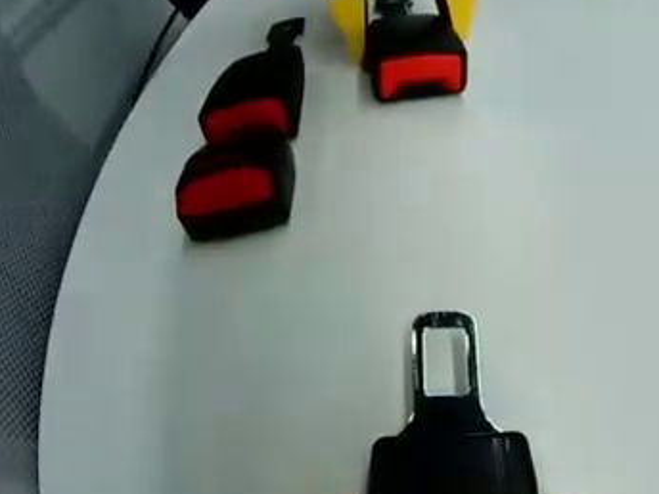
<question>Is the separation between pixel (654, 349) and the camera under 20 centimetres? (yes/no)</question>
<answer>Yes.</answer>
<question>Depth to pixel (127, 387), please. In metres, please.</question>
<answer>Approximately 0.167 metres.</answer>
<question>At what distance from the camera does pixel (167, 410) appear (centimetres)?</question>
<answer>Approximately 15.6 centimetres.</answer>
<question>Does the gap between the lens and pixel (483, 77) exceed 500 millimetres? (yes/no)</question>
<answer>No.</answer>
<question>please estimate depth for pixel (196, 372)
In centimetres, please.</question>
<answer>Estimated at 16.2 centimetres.</answer>
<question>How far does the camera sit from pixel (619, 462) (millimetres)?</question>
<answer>Somewhere near 102 millimetres.</answer>
